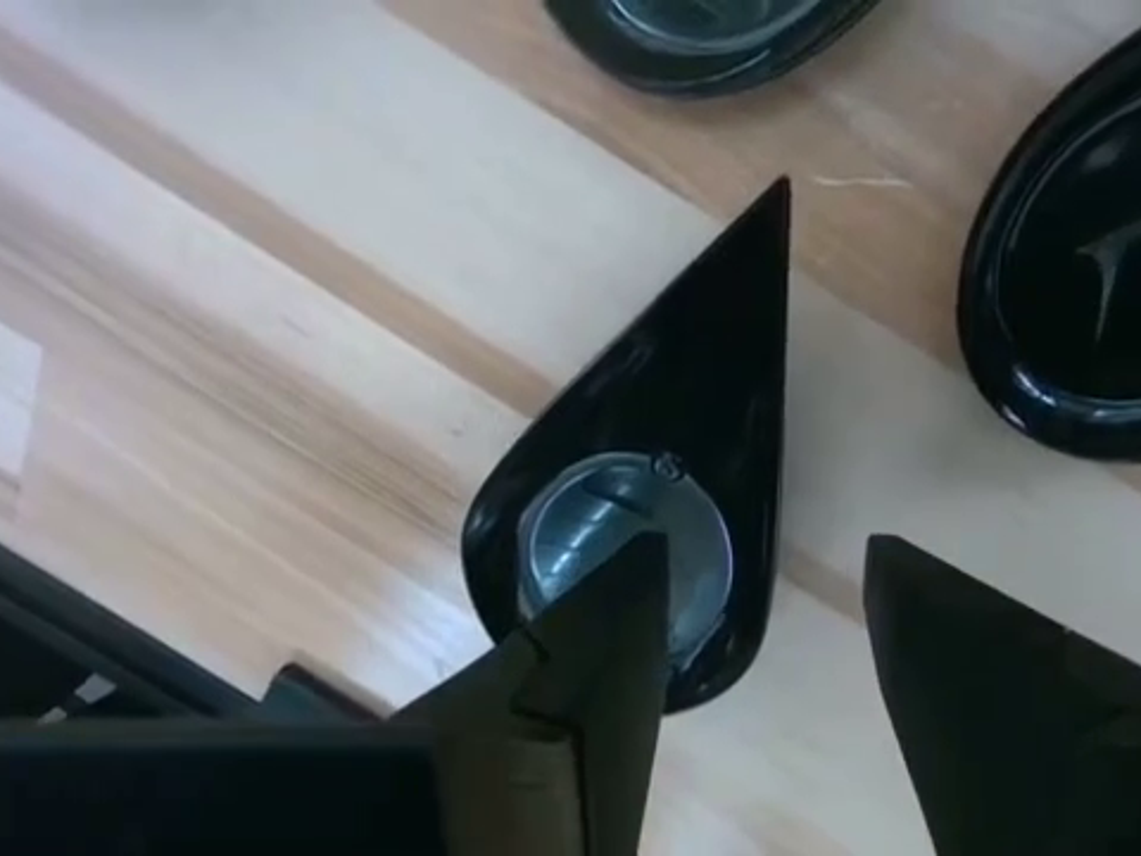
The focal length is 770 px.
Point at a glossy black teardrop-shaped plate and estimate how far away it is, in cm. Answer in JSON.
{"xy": [650, 455], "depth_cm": 11.6}
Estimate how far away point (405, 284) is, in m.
0.125
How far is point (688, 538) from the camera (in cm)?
11.9
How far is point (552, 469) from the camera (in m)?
0.120
